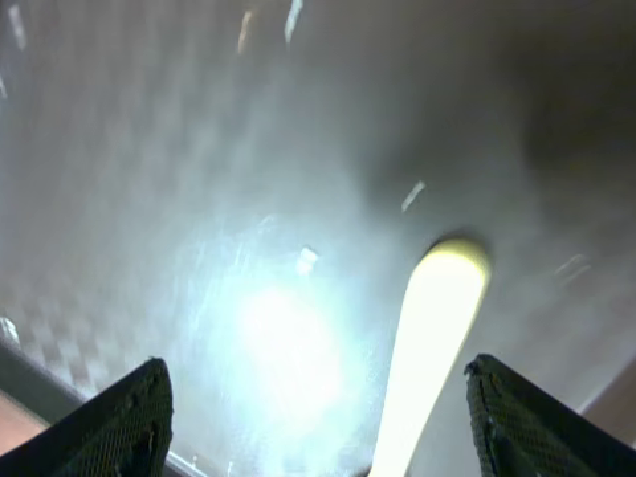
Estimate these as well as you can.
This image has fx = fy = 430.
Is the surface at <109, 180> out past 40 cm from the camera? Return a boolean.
false
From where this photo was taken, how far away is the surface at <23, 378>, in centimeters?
22.6
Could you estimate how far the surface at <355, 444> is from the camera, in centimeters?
18.4
